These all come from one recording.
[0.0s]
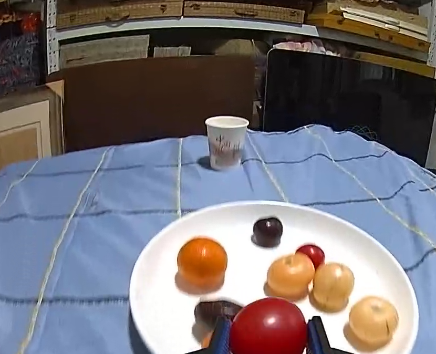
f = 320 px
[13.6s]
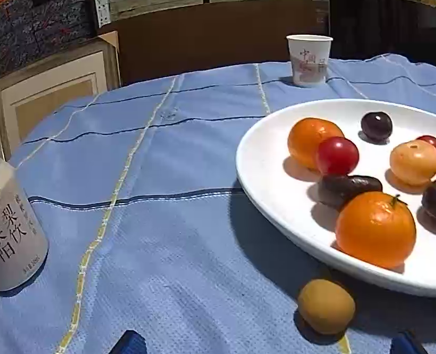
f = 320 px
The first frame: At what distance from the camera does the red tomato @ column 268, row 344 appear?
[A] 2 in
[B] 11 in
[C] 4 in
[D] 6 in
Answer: C
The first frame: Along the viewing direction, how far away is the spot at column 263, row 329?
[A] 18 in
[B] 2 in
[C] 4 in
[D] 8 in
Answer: C
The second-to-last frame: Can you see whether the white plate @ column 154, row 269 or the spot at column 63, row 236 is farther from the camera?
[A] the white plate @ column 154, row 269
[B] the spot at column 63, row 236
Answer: B
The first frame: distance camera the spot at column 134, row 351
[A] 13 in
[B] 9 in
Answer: B
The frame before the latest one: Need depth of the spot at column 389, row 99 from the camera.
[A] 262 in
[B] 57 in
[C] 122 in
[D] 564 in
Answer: B
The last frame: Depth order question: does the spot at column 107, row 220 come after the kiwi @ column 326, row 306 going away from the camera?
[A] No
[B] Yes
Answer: B
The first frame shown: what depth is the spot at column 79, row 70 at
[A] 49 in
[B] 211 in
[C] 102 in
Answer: A
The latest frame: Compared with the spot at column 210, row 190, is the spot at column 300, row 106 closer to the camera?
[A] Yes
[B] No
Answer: B
